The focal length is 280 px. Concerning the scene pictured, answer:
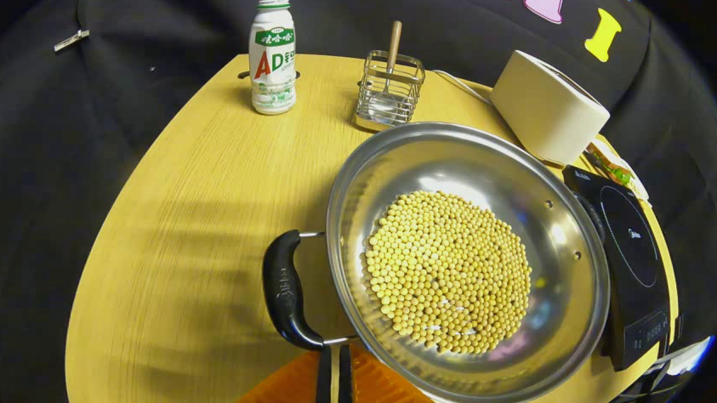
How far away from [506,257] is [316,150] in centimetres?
25.5

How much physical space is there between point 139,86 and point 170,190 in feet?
1.860

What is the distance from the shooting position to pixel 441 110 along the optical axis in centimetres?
45.5

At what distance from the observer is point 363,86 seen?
0.320 meters

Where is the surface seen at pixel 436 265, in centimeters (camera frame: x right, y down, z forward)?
(7.1, 6.4, 23.1)

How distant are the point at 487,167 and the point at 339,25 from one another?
0.545 metres

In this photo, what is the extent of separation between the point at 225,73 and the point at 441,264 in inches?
21.10

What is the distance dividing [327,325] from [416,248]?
0.354ft

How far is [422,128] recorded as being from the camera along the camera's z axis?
0.844 ft

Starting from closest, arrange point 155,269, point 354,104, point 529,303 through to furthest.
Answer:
point 155,269 → point 529,303 → point 354,104

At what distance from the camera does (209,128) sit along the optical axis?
1.037 feet

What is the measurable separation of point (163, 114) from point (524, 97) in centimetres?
88.1

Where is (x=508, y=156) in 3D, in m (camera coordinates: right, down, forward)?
(0.170, -0.060, 0.273)

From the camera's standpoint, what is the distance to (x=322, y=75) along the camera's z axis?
0.476 m

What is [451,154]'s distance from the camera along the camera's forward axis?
10.95 inches

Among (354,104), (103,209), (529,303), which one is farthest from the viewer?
(103,209)

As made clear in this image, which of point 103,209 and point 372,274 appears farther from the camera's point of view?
point 103,209

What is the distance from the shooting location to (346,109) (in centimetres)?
39.6

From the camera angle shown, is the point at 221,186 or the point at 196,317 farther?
the point at 221,186

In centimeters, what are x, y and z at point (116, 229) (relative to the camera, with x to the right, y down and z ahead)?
(-24.2, 2.6, 19.2)

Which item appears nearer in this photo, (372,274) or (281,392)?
(281,392)

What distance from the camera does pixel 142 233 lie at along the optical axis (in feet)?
0.653

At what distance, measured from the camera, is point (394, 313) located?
19.6cm
